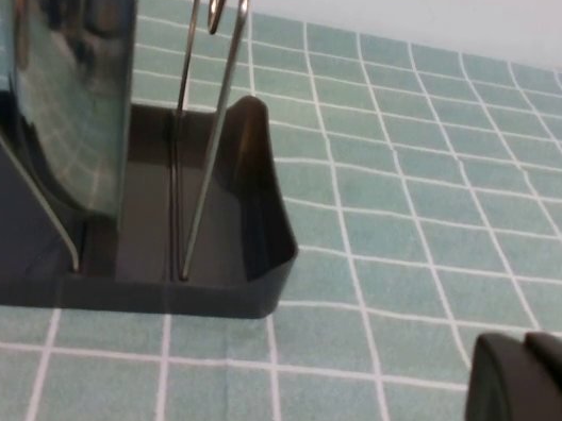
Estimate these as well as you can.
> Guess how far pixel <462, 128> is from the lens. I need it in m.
I'd estimate 0.541 m.
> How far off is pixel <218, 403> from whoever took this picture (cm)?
28.9 cm.
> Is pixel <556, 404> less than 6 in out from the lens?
yes
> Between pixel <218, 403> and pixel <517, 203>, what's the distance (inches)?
Straight line: 11.5 in.
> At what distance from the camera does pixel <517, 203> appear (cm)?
Around 48.1 cm.
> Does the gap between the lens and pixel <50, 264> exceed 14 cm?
yes
